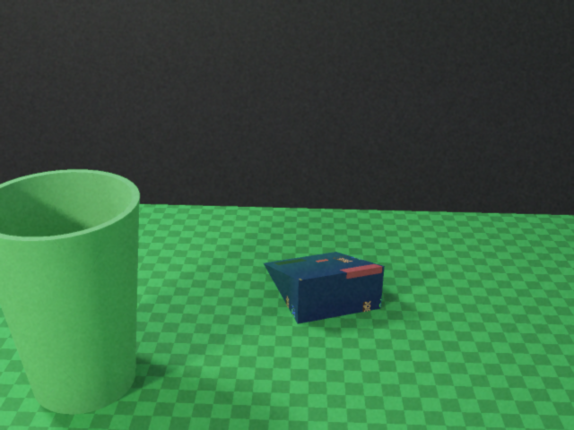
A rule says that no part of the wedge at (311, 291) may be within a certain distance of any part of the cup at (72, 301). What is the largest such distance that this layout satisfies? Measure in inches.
3
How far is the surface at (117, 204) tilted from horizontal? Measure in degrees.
84
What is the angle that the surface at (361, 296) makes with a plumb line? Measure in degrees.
0
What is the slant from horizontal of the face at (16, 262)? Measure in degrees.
84
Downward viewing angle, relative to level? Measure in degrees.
27
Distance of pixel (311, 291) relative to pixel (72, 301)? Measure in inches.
5
